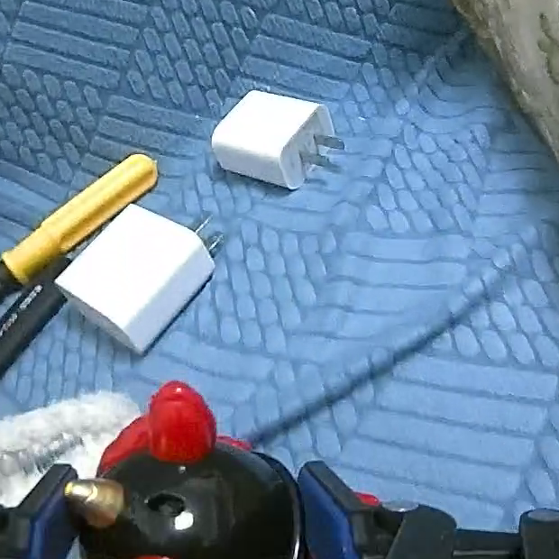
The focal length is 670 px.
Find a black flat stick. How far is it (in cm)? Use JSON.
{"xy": [7, 338], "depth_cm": 30.2}
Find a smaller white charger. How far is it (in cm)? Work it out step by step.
Position in the image: (269, 137)
Opposite edges: (217, 124), (323, 152)
Apparent size = sqrt((323 - 217)**2 + (152 - 124)**2) = 110 px
Physical size ~ 5.2 cm
Depth = focal length * physical size / apparent size = 670 * 5.2 / 110 = 31.7 cm
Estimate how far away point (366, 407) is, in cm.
23.1
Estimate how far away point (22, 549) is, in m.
0.100
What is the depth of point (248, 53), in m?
0.318
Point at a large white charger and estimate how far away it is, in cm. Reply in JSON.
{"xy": [138, 279], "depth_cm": 27.1}
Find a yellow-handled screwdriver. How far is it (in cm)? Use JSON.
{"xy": [54, 239], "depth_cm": 32.3}
